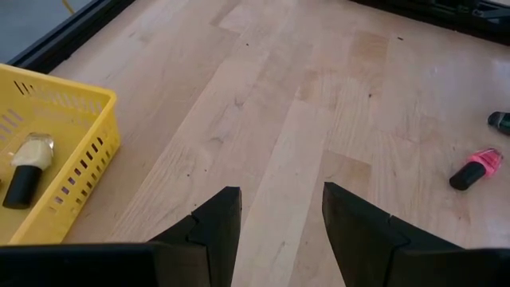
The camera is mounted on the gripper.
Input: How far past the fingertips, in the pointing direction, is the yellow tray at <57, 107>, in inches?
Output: 4.6 inches
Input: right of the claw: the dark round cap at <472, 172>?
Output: Yes
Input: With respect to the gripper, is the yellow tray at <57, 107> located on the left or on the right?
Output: Left
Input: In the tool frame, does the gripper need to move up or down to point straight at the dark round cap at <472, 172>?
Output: Down
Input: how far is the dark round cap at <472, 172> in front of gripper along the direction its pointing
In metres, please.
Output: 0.120 metres
